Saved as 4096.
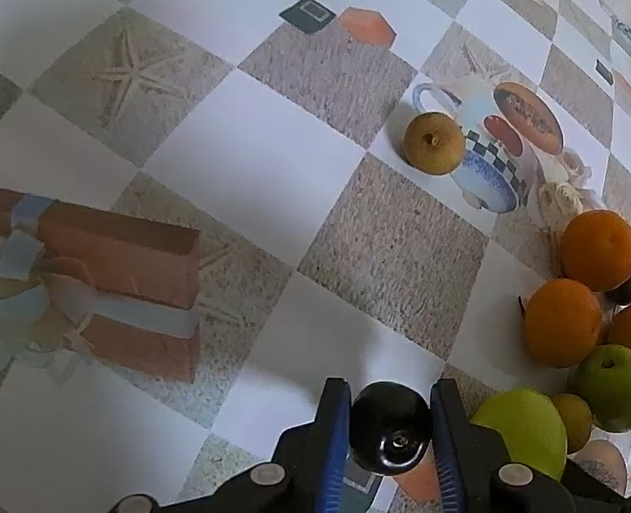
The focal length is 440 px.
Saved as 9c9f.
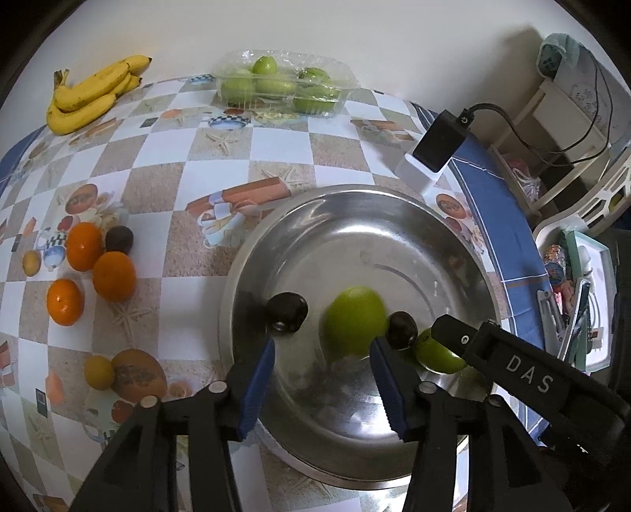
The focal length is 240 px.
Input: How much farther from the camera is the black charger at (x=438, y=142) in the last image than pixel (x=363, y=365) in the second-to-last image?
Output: 5.7 cm
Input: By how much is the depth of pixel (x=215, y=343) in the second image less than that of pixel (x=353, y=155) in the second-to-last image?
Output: 2.3 cm
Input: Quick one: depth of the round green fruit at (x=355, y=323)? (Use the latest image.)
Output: roughly 15.1 cm
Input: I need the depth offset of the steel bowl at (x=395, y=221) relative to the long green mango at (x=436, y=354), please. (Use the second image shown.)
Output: roughly 5.8 cm
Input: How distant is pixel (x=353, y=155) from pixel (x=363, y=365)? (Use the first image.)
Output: roughly 8.3 cm
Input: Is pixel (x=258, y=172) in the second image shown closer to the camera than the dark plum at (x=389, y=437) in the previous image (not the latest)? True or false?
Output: false
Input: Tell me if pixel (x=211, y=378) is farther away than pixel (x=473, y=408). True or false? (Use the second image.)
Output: true
